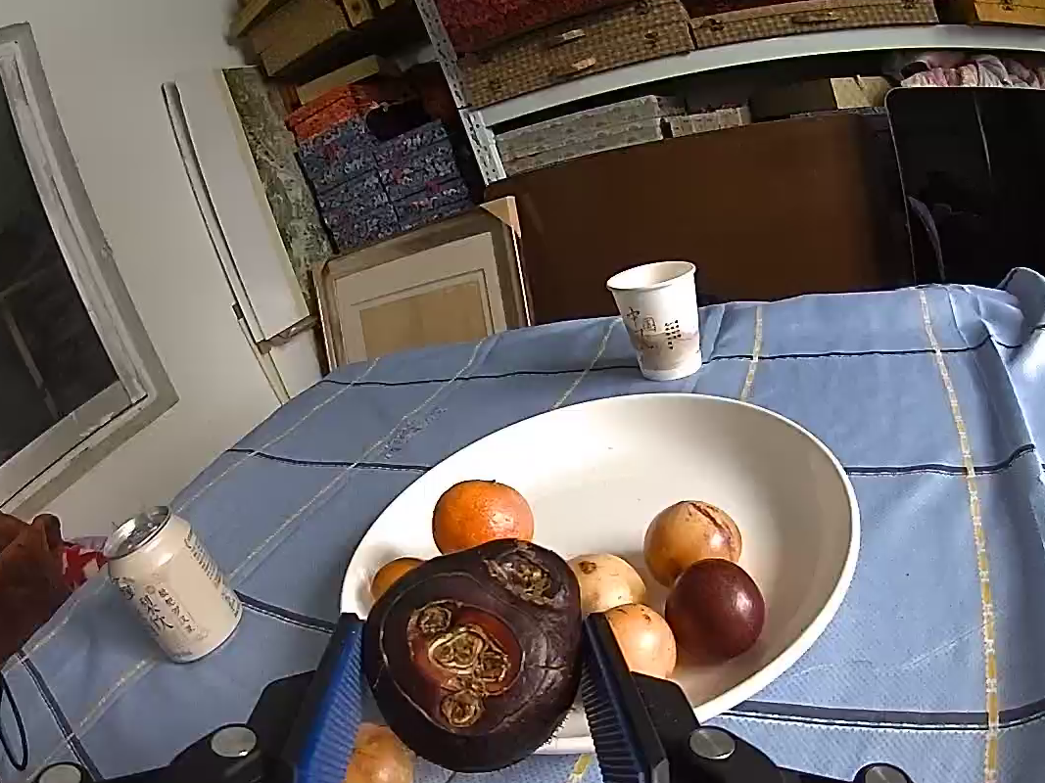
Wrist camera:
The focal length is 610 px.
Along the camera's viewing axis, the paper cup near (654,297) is 43.0 cm out.
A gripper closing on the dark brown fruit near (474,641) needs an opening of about 4.0 cm.
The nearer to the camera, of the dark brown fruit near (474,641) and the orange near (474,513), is the dark brown fruit.
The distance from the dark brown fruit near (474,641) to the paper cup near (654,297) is 38.8 cm.
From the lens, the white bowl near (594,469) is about 37.5 cm away.
